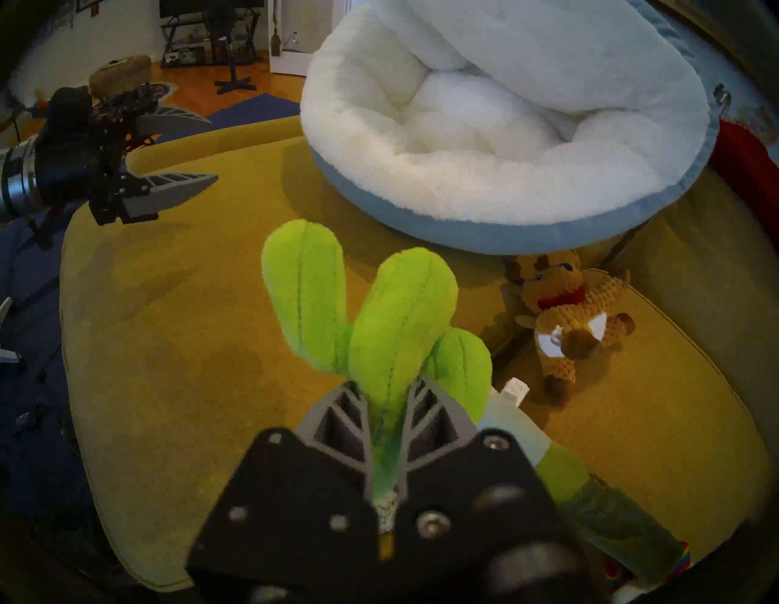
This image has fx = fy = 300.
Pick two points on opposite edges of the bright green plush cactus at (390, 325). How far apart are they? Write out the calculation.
Physical size ≈ 6.2 cm
Edges: (317, 368), (457, 287)
Size in pixels = √((457 − 317)² + (368 − 287)²) = 162 px
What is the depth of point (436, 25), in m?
0.32
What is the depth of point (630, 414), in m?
0.27
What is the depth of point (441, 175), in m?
0.27
